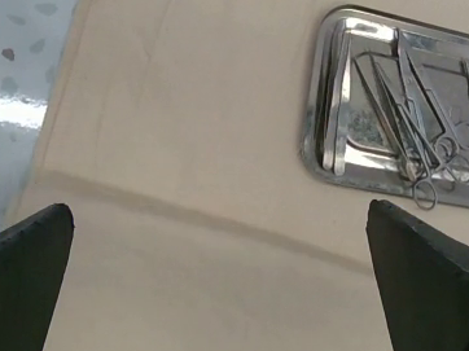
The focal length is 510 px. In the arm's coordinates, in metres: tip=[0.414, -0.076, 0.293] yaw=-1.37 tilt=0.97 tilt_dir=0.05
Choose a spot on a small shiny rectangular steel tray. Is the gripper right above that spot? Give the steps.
Small shiny rectangular steel tray: pixel (382, 64)
Spot straight below the gripper: (162, 191)
Gap right in the image: about 0.200 m
Gap up in the image: about 0.117 m
Image right, in the arm's axes = (cos(yaw), sin(yaw)) = (cos(-1.37), sin(-1.37)) = (0.199, -0.980)
Image up, in the arm's axes = (-sin(yaw), cos(yaw)) = (0.980, 0.199)
Move = gap right * image right + gap up * image up = 0.200 * (0.199, -0.980) + 0.117 * (0.980, 0.199) = (0.154, -0.173) m
New position = tip + move = (0.414, -0.076) + (0.154, -0.173) = (0.568, -0.249) m
Distance to move = sqrt(0.154^2 + (-0.173)^2) = 0.232 m
Lined up (within 0.02 m)? 0.232 >= 0.02, so no
